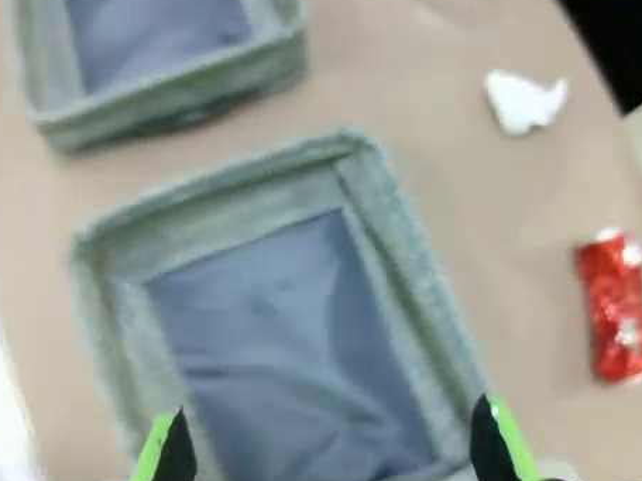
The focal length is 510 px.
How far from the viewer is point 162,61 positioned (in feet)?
1.356

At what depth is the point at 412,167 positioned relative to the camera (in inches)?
16.32

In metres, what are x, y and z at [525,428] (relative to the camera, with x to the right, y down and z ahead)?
(0.166, 0.149, 0.375)

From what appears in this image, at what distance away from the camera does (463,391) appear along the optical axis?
32.3 cm

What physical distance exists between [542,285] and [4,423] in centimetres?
55.5

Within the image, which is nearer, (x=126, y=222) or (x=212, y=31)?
(x=126, y=222)

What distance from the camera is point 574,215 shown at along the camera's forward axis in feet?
1.377

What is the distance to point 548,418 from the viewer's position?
1.243 ft

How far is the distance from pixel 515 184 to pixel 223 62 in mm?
257

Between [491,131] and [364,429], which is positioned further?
[491,131]

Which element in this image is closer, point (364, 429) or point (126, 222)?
point (126, 222)

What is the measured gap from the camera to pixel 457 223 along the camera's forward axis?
40.7 cm

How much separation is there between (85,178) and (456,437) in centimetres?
35.2

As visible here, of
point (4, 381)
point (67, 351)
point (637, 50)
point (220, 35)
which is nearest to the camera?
point (67, 351)

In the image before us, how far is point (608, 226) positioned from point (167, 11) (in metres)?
0.444

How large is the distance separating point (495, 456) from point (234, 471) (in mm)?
282

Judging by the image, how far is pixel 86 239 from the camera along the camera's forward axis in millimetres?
305

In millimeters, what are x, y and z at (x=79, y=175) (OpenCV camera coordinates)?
(-196, -56, 390)

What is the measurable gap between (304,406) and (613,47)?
0.572m

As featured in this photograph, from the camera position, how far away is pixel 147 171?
15.55 inches

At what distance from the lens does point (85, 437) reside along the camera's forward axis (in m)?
0.343

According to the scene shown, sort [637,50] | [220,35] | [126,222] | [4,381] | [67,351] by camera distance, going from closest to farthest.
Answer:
[126,222], [67,351], [220,35], [4,381], [637,50]

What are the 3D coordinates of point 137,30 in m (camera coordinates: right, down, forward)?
(-0.163, -0.192, 0.420)
